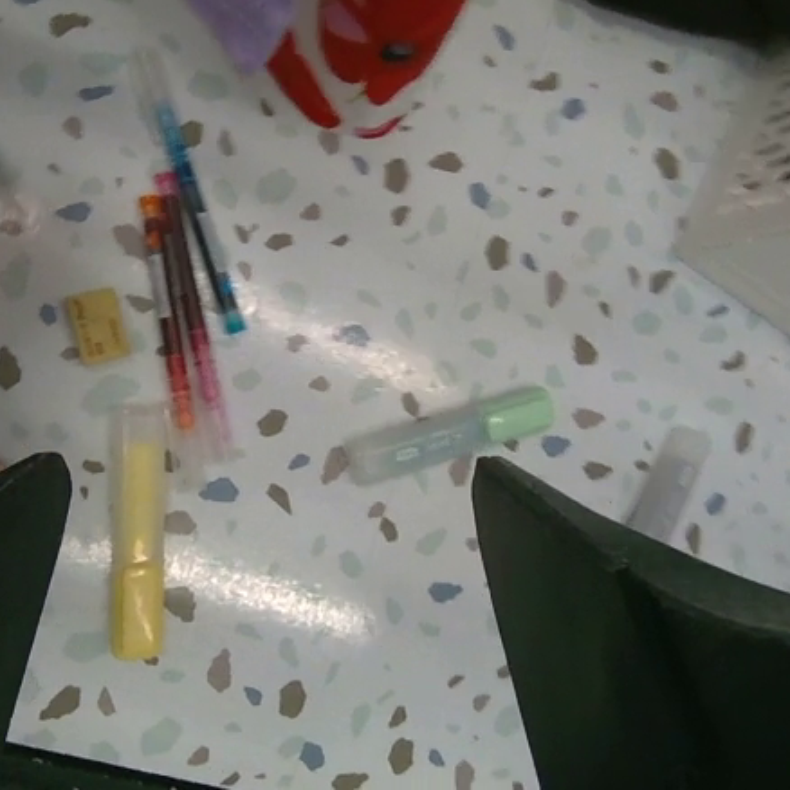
Query: Which way does the yellow marker @ 137,538 travel if it's shoved outward, away from the photo's middle, left or right?
A. right
B. left
Result: B
Query: Which way should the wrist shift in the image, right or left, to go from hovering above the green marker @ 448,435 to hovering above the yellow marker @ 137,538?
A. left
B. right
Result: A
Query: On a round trip from its current spot to the green marker @ 448,435 and back, does the gripper's outbound leg head left in the camera view?
A. yes
B. no
Result: B
